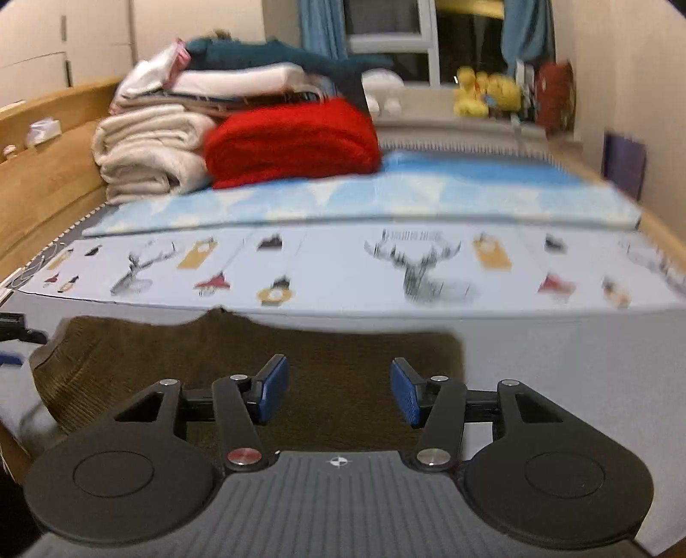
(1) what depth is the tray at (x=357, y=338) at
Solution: The camera can't see the tray from here.
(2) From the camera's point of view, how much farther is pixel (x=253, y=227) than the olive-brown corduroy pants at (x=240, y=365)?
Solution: 36.2 centimetres.
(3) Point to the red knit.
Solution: (x=292, y=142)
